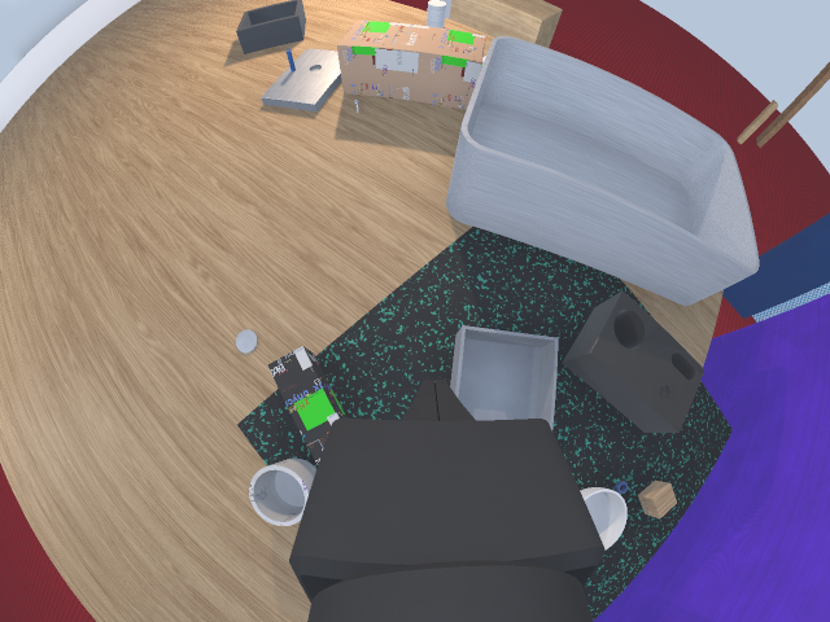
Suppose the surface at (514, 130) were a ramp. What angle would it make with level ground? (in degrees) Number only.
0
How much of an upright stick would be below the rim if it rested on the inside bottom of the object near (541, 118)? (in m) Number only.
0.111
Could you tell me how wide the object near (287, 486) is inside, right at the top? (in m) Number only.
0.044
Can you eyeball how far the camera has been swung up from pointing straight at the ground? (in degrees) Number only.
16
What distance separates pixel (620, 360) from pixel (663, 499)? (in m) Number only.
0.168
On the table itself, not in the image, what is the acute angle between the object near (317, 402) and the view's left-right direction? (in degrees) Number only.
60
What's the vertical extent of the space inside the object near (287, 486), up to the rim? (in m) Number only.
0.050
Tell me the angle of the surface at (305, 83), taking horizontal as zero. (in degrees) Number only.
0
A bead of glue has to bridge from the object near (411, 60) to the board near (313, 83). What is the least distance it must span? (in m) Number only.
0.007
